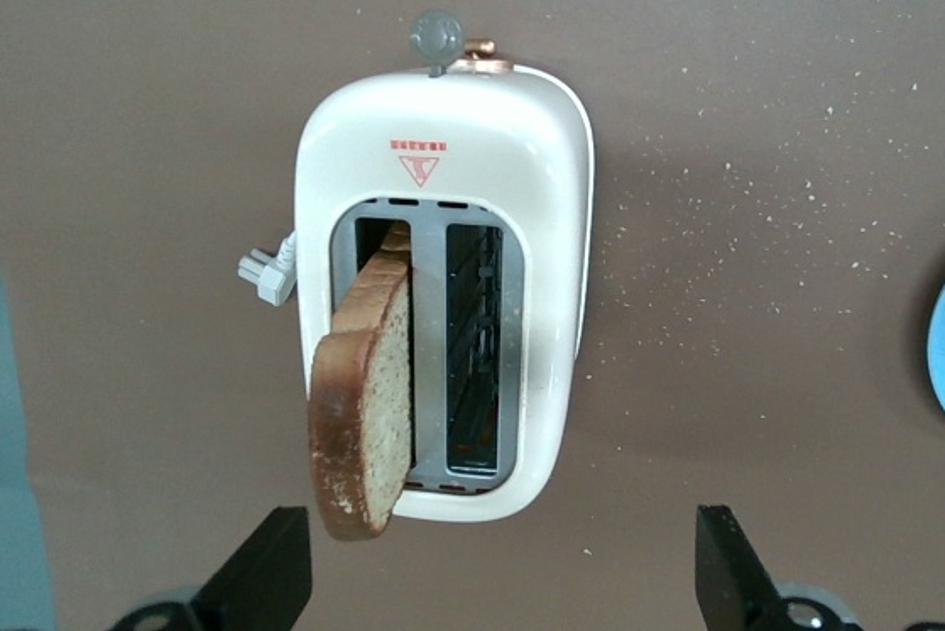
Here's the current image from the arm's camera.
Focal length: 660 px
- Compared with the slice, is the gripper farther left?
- No
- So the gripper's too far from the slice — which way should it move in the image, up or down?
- Up
